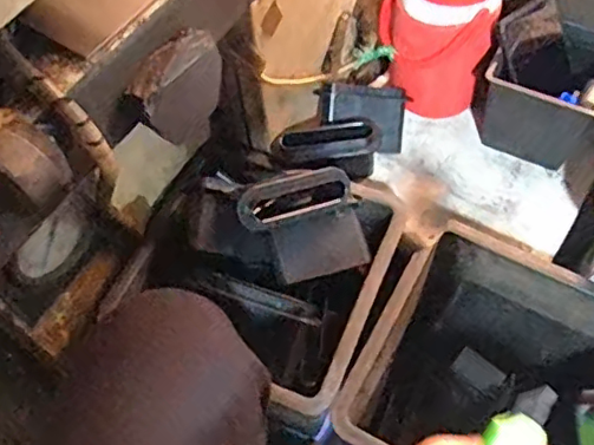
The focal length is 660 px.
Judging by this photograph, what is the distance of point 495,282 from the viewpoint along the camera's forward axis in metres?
0.723

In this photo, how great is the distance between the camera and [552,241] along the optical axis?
77.4cm

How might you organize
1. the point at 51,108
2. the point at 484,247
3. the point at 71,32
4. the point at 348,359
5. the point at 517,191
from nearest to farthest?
the point at 51,108
the point at 71,32
the point at 348,359
the point at 484,247
the point at 517,191

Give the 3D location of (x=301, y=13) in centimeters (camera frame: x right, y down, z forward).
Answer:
(0.5, -22.3, 70.7)

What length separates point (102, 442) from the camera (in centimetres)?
46.2

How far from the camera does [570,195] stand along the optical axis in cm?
79.2

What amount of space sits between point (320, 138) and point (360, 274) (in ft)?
0.549

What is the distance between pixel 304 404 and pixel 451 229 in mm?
247

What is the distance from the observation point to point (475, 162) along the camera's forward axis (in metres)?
0.841

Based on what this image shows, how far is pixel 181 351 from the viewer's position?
49.3cm

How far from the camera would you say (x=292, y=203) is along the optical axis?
676mm

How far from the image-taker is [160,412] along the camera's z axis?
47.4 cm

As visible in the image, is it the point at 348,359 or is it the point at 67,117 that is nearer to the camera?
the point at 67,117

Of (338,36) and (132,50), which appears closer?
(132,50)

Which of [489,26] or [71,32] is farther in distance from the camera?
[489,26]

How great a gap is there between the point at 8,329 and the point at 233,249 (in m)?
0.240

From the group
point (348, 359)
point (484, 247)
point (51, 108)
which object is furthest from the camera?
point (484, 247)

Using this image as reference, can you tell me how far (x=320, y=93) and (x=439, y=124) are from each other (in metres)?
0.164

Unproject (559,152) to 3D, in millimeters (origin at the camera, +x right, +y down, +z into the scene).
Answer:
(320, -85, 804)

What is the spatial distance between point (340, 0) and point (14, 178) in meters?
0.491

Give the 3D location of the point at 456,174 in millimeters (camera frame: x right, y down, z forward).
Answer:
(204, -62, 846)

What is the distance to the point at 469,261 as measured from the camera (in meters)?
0.724

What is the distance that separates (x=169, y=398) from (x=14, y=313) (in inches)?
9.94
